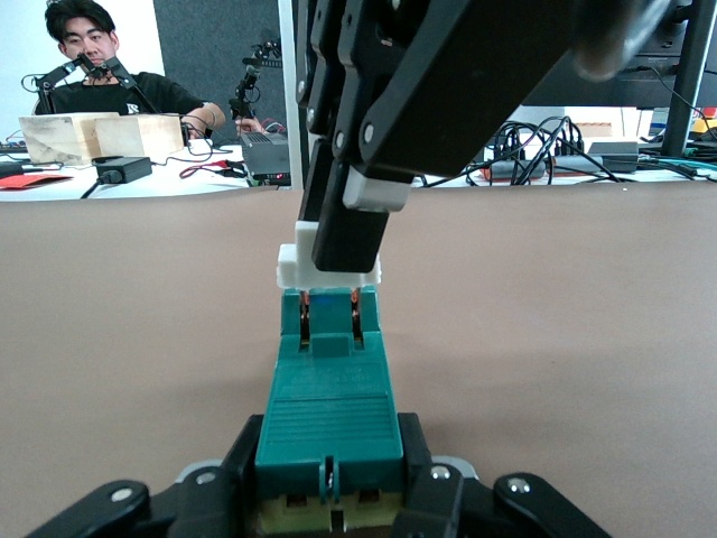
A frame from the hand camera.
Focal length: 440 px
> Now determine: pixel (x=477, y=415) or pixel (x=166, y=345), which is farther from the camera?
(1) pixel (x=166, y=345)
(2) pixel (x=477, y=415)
1
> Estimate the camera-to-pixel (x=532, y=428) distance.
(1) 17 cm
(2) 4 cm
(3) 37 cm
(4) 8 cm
1
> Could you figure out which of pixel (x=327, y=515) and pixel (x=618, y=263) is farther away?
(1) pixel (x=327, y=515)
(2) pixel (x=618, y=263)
2
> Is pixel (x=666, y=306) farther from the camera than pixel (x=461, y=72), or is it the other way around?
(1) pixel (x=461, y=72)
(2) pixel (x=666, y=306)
2
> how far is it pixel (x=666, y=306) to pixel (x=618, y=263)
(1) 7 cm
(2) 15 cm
1
